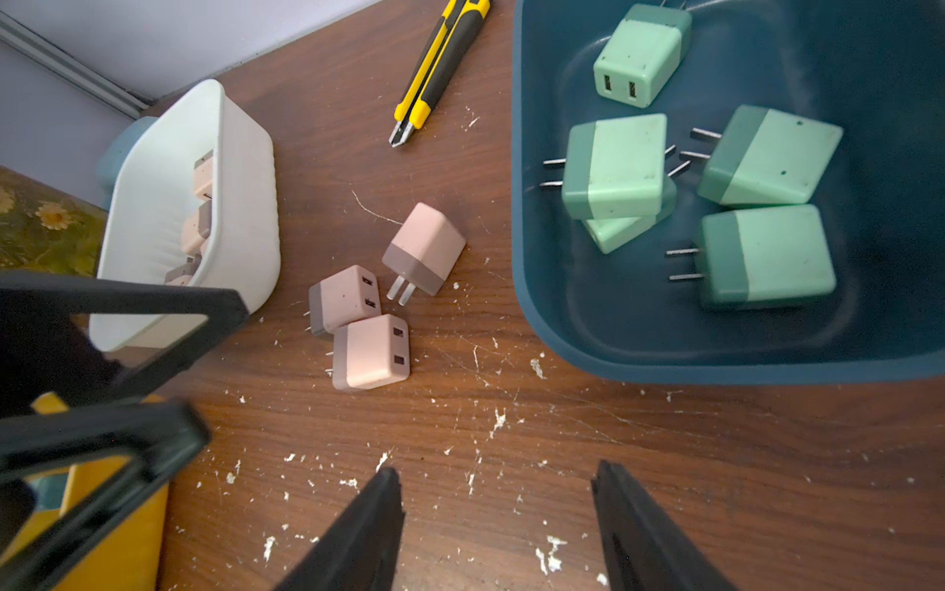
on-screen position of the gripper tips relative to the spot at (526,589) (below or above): Above
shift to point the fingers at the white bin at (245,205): Left 22.4 cm, up 2.3 cm
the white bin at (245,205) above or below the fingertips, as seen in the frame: Above
